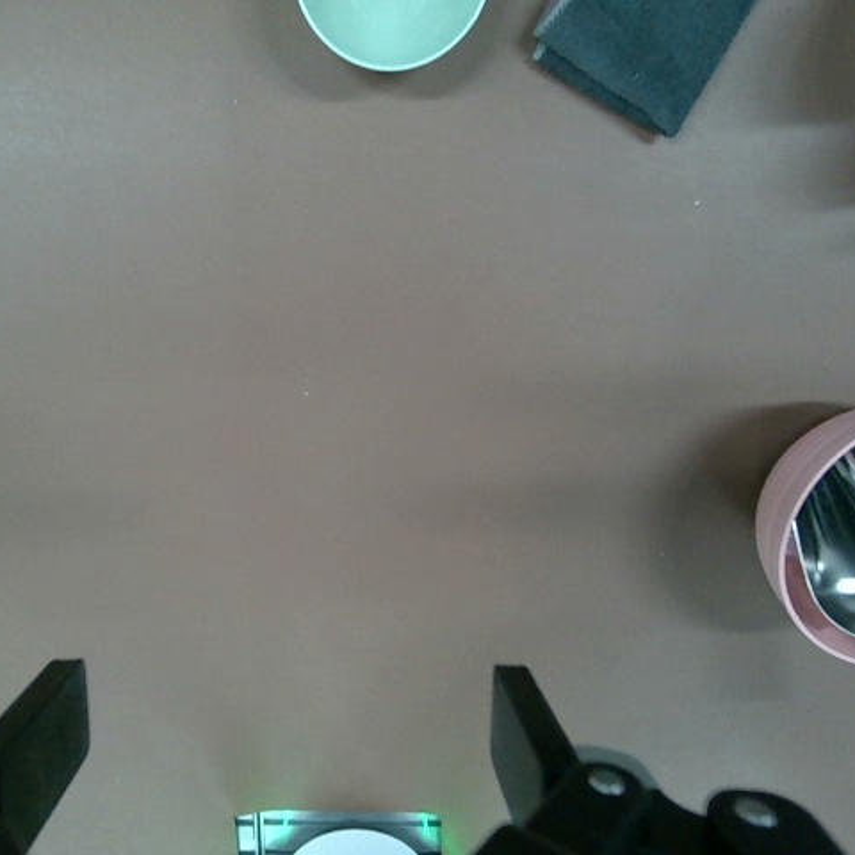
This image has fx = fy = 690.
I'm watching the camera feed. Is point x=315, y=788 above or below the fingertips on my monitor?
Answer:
below
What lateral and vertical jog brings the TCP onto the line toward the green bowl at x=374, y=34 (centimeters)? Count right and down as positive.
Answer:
[3.6, -28.6]
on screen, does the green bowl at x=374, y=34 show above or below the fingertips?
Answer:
above
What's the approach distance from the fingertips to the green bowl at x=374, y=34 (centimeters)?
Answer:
32.3
